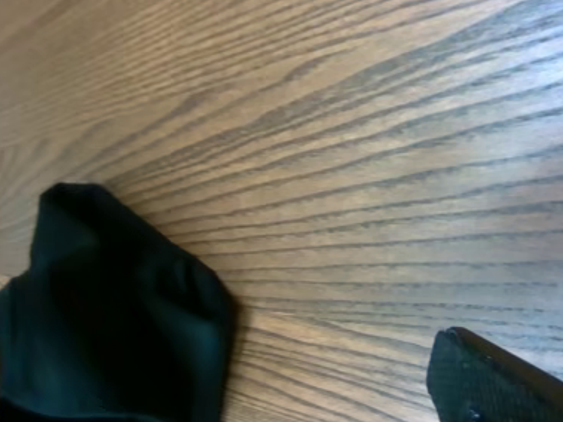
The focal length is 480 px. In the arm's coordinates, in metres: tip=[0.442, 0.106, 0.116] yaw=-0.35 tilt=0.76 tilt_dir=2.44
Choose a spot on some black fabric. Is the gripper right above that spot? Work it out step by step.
Black fabric: at (110, 323)
Spot straight below the gripper: (431, 221)
Offset right in the image ≈ -0.135 m
Offset up in the image ≈ -0.068 m
Image right, in the arm's axes = (cos(yaw), sin(yaw)) = (cos(-0.35), sin(-0.35)) = (0.939, -0.343)
Image up, in the arm's axes = (-sin(yaw), cos(yaw)) = (0.343, 0.939)
Move = offset right × image right + offset up × image up = -0.135 × (0.939, -0.343) + (-0.068) × (0.343, 0.939) = (-0.150, -0.018) m
Target = tip + move = (0.442, 0.106) + (-0.150, -0.018) = (0.292, 0.088) m
Length of the move = √((-0.150)² + (-0.018)²) = 0.151 m
Lined up (within 0.02 m)? 0.151 ≥ 0.02, so no
